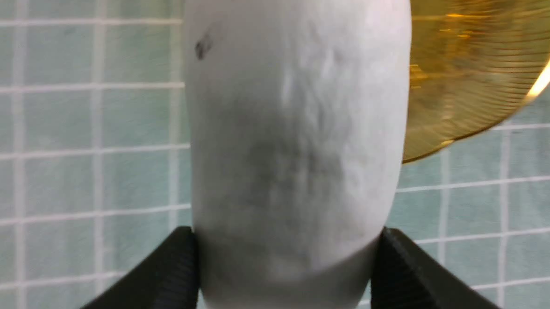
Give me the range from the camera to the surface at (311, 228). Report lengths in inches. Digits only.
3.6
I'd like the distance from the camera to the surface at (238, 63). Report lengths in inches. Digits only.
3.3
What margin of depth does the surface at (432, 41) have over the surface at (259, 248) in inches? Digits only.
7.3
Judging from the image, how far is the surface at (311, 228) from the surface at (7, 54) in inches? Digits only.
10.1
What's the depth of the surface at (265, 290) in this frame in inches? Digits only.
3.8
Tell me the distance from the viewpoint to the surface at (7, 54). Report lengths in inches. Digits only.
10.4
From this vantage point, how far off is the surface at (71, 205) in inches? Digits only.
10.7
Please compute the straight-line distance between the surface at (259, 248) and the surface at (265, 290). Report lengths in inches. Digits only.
0.4
